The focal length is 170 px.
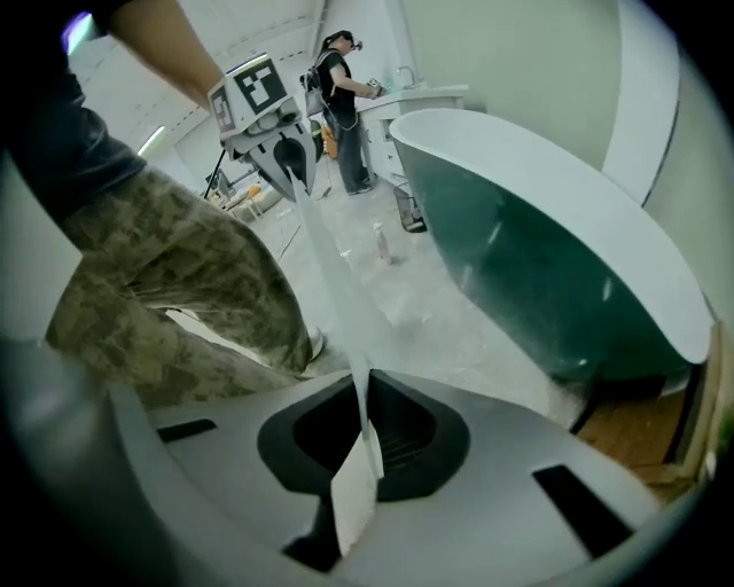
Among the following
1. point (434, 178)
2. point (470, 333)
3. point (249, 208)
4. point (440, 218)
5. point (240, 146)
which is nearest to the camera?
point (240, 146)

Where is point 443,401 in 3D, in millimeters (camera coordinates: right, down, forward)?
(35, 53, 68)

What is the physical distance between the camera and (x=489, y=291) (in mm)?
558

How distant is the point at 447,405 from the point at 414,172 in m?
0.63

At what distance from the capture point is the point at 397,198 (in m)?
1.02

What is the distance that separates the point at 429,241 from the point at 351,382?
1064mm

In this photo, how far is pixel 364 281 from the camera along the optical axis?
0.98 metres

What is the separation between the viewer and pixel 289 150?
20.4 cm

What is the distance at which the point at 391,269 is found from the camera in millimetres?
972

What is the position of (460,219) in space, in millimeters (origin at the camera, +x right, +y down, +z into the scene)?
(277, -202, 466)

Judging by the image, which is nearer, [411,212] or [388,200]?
[411,212]

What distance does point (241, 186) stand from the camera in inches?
122.21

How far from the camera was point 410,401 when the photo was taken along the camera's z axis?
0.07 meters

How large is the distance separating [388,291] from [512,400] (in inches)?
28.57

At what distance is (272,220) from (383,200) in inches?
54.01

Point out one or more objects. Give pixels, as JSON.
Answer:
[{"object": "mat", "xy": [340, 298]}]

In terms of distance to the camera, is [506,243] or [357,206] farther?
[357,206]

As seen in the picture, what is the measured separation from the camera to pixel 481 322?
66.7 cm
